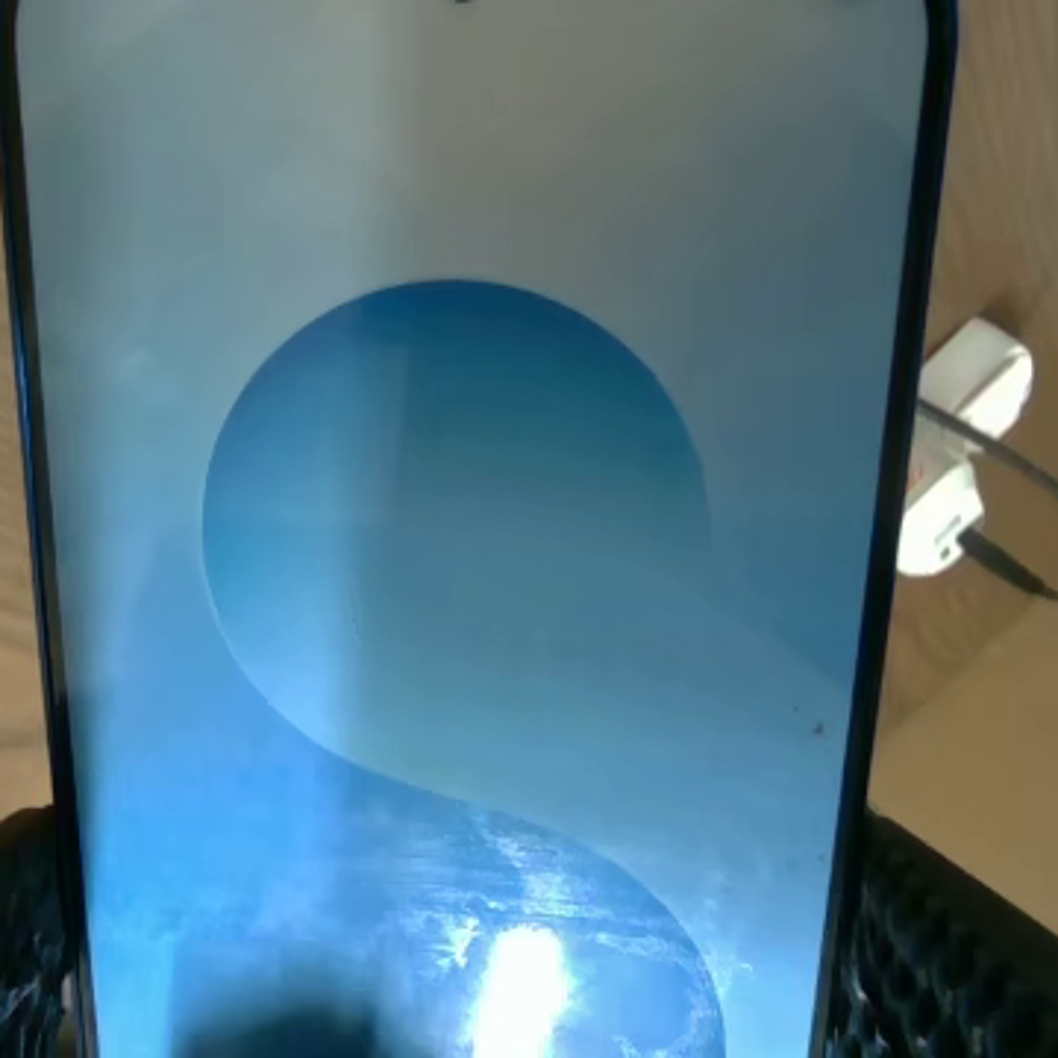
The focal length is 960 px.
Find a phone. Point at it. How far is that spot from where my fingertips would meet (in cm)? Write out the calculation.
Where the fingertips would meet: at (452, 867), depth ≈ 9.5 cm
Phone: at (471, 260), depth ≈ 7.6 cm
Forward = object depth - fingertip depth = 7.6 - 9.5 = -1.9 cm
Right of the fingertips ≈ 0.2 cm
Down from the fingertips ≈ -5.5 cm
Straight-line distance = √(forward² + right² + down²) = √((-1.9)² + 0.2² + (-5.5)²) = 5.8 cm
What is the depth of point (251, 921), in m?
0.094
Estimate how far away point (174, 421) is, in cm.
8.1
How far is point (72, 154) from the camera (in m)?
0.076
